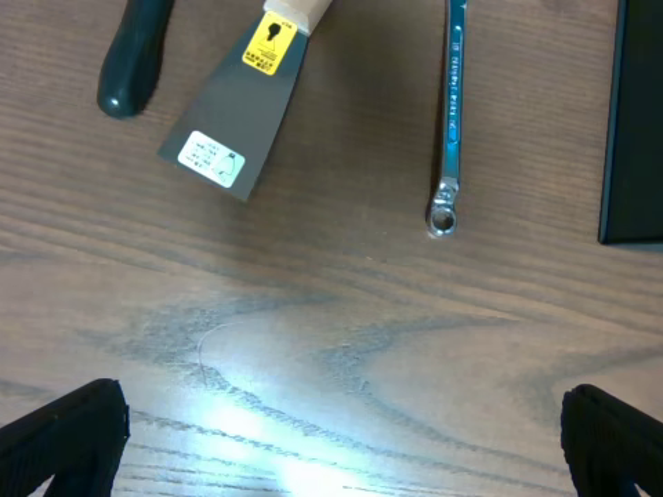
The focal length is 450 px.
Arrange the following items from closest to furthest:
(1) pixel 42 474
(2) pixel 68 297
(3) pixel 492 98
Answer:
1. (1) pixel 42 474
2. (2) pixel 68 297
3. (3) pixel 492 98

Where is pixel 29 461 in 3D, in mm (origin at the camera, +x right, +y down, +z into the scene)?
(-46, 33, 70)

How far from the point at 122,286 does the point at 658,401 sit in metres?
0.304

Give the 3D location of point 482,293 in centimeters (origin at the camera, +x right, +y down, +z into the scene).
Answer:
(8.3, 2.5, 24.5)

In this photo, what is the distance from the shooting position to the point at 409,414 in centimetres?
23.9

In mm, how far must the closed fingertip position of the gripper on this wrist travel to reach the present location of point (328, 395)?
148

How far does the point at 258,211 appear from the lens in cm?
23.7

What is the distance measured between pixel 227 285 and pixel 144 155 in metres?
0.079

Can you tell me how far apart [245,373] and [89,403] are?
0.504 feet

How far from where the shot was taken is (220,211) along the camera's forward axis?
0.235 m

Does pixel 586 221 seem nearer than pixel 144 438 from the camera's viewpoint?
No

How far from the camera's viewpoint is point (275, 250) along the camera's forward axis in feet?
0.777

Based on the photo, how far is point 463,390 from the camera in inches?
9.53

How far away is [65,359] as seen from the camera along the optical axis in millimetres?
227

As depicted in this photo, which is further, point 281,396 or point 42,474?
point 281,396

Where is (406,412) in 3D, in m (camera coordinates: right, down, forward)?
(0.041, 0.088, 0.239)

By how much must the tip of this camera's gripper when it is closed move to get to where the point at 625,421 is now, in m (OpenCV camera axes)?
(0.047, -0.004, -0.022)

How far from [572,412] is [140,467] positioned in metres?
0.215

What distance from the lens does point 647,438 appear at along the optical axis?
68 millimetres

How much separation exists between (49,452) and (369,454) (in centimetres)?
19.2

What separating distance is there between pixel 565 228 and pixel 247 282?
17.9cm

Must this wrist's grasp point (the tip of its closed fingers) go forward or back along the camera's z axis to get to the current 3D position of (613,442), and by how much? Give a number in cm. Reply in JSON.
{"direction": "back", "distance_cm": 2.0}

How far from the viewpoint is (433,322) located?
24.2 cm

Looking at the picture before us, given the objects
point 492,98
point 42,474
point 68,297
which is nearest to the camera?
point 42,474

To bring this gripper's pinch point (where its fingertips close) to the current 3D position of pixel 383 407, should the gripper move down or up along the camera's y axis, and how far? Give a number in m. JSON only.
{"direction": "down", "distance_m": 0.051}

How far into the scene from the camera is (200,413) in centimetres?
23.1
